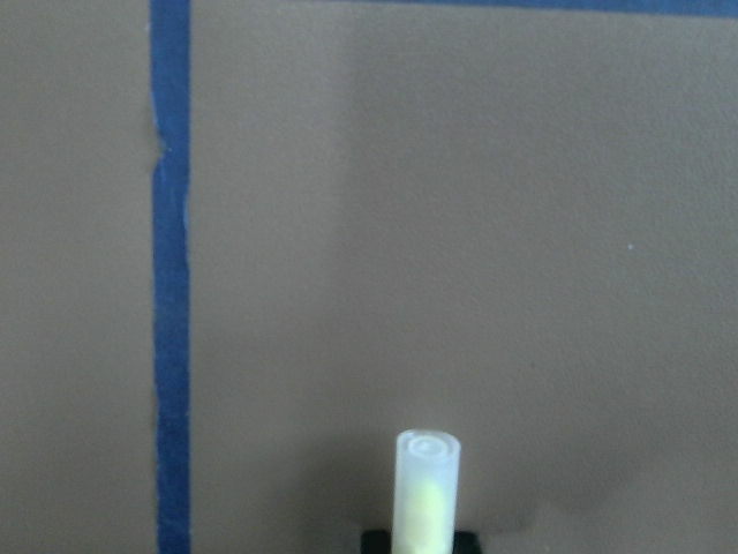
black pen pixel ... not visible
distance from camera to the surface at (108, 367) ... 5.8 inches
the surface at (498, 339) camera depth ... 5.5 inches
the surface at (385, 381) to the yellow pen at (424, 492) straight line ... 1.1 inches
